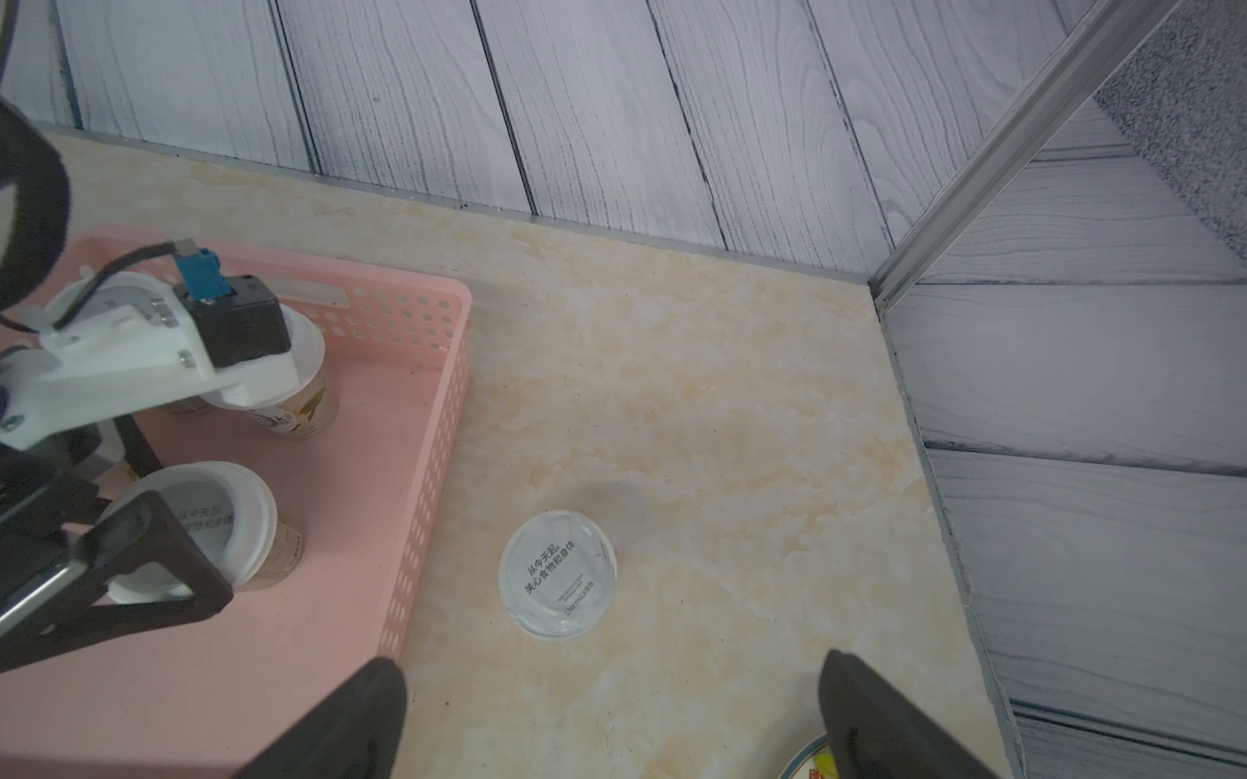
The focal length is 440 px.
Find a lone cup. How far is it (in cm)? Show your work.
Position in the image: (558, 585)
Edge pixels: (497, 575), (617, 575)
Size in pixels = 617 - 497 = 120 px
Real size ≈ 7.1 cm
Distance = focal length × real size / size in pixels = 440 × 7.1 / 120 = 26.0 cm
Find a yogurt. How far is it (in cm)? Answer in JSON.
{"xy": [201, 519], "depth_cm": 22.1}
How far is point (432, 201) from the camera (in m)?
0.473
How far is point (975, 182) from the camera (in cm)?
42.9
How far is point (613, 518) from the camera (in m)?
0.339
